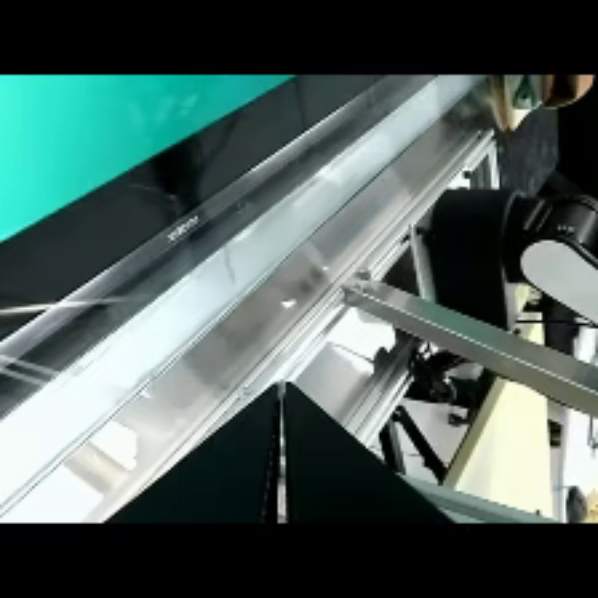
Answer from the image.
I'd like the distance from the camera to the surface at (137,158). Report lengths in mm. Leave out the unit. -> 368
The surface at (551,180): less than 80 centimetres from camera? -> No.
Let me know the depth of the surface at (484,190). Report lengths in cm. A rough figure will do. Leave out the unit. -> 62
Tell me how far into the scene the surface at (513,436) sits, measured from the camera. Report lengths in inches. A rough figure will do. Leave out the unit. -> 35
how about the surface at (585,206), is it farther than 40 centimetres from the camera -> Yes.
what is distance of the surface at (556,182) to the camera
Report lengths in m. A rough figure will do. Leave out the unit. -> 1.57
